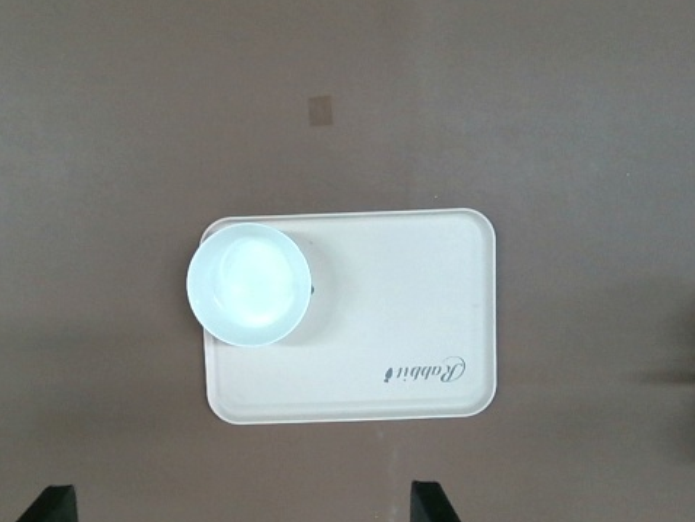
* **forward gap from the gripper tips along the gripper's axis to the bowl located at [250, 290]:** 41 cm
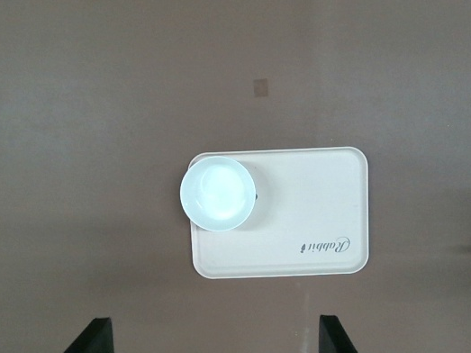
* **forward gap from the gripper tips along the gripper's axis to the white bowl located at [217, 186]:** 42 cm
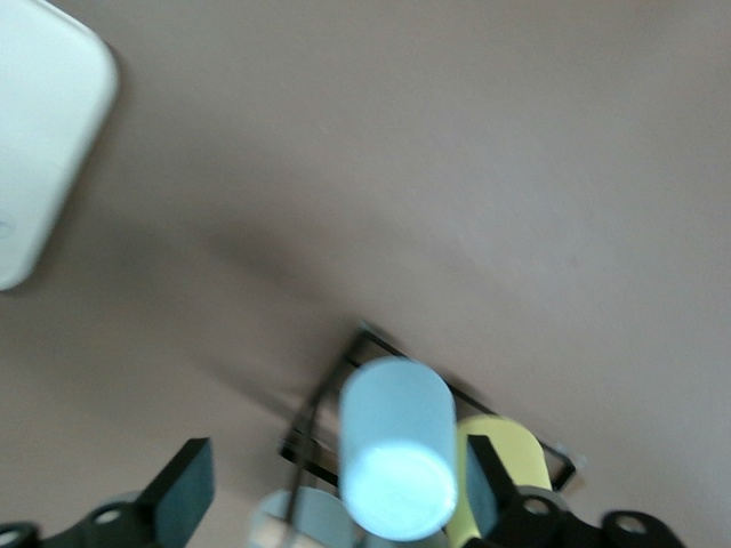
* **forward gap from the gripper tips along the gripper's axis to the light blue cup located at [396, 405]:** 7 cm
